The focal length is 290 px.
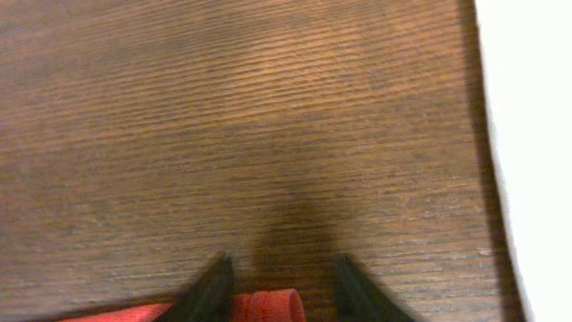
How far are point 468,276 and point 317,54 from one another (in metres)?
0.097

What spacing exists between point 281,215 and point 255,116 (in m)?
0.040

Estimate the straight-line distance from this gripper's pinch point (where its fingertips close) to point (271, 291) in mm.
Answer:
15

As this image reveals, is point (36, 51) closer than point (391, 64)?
No

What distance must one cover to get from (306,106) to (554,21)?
0.093 metres

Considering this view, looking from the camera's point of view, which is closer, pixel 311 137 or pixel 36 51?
pixel 311 137

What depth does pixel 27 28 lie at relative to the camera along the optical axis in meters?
0.143

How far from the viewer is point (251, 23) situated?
0.126 m

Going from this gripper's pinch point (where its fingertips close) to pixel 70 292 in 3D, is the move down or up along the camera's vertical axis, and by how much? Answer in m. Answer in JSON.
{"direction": "down", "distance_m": 0.018}

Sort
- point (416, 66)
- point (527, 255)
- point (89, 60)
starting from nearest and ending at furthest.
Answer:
point (527, 255)
point (416, 66)
point (89, 60)

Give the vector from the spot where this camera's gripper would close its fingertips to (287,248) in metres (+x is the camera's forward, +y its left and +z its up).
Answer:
(0.011, -0.002, 0.003)

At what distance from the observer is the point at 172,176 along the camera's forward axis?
4.62 inches

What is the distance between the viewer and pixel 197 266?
109 mm

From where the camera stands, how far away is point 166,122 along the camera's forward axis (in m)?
0.122

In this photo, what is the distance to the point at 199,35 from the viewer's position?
0.128 metres

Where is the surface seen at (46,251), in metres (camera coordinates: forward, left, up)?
(0.119, 0.098, -0.038)

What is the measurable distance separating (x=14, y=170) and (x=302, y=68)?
135 millimetres

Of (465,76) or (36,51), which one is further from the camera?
(36,51)

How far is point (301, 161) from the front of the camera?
0.111 m

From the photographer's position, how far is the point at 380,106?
4.36 inches

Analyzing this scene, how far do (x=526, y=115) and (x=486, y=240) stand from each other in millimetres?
45

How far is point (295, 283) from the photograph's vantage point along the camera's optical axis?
4.04 inches

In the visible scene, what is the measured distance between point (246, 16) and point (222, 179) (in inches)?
2.84

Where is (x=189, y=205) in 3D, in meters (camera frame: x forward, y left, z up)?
(0.114, 0.037, -0.018)

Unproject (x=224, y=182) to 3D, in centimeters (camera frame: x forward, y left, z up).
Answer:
(11.4, 2.3, -0.9)

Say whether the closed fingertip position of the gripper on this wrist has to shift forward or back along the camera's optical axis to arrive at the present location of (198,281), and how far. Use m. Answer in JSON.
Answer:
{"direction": "back", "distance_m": 0.024}

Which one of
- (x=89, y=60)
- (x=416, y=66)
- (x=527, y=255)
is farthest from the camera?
(x=89, y=60)
